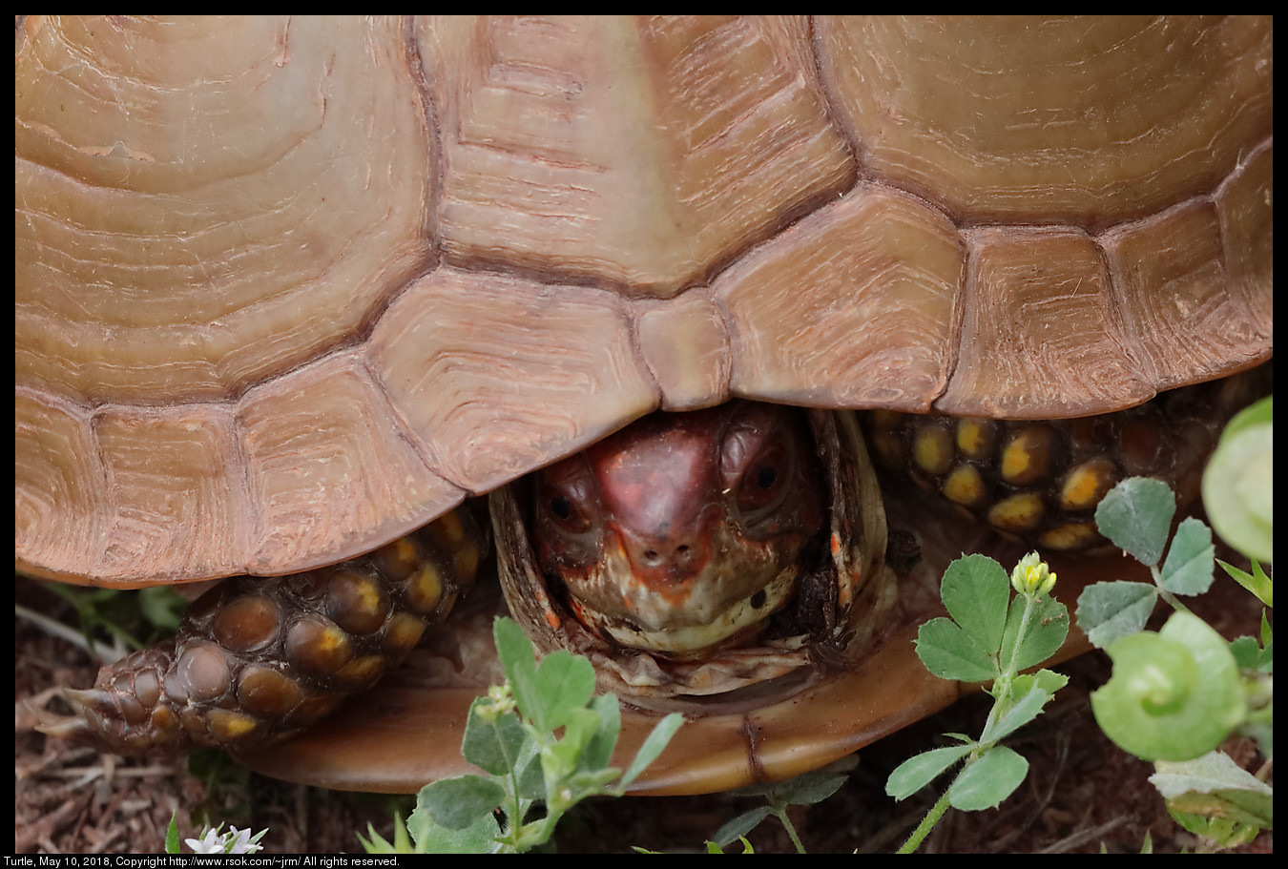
Measured across, the green seed pod at (1171, 692) comes to 1.1 centimetres.
The z-distance from the camera to the green seed pod at (1171, 692) is 12.0 centimetres.
